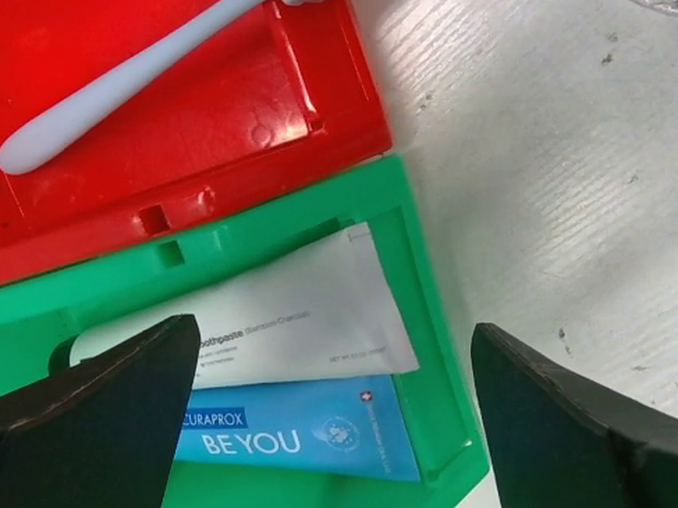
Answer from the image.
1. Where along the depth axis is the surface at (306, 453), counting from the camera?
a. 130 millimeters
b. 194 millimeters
b
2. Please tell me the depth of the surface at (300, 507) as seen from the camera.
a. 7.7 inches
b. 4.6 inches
a
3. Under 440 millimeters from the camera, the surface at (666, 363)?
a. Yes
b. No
a
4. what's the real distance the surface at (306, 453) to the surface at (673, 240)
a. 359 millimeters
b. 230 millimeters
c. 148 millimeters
c
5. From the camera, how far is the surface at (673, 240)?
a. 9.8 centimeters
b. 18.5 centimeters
b
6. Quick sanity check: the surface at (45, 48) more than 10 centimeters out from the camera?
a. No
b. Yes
b
